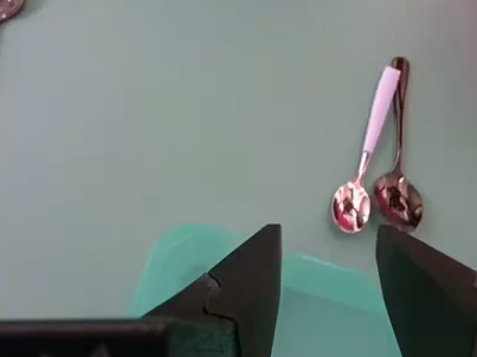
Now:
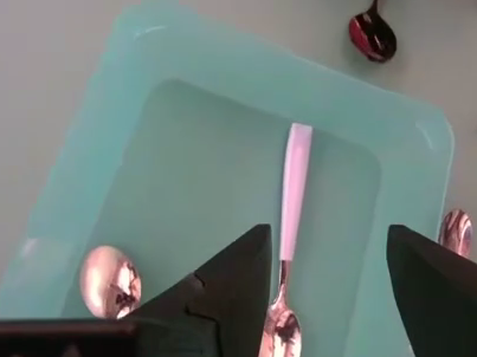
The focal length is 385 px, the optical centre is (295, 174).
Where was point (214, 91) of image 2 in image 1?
hidden
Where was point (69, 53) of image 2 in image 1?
[109, 246]
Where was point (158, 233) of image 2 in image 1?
out of view
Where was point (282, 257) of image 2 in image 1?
out of view
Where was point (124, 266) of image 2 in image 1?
out of view
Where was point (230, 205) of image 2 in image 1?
out of view
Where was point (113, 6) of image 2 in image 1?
[151, 195]
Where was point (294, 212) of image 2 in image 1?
out of view
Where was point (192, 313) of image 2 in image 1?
on the gripper
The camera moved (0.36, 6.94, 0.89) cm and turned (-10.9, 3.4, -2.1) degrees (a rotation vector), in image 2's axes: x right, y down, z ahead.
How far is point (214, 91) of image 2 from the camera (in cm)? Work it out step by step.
Match in image 1: hidden, so can't triangulate
Depth: about 25.1 cm
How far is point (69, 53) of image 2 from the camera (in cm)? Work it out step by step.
Match in image 1: (109, 246)
Lens distortion: small
Corrected for the turn = (109, 246) rotated by (10.9, -3.4, 2.1) degrees = (82, 166)
Disparity in y = 166 - 53 = 113 px
Pixels from centre = 166 - 174 = -8 px
Depth = (focal length * move down - pixels from centre * move ahead) / disparity = (385 * 6.94 - (-8) * 0.89) / 113 = (2671.9 - (-7.12)) / 113 = 2679.02 / 113 = 23.7 cm
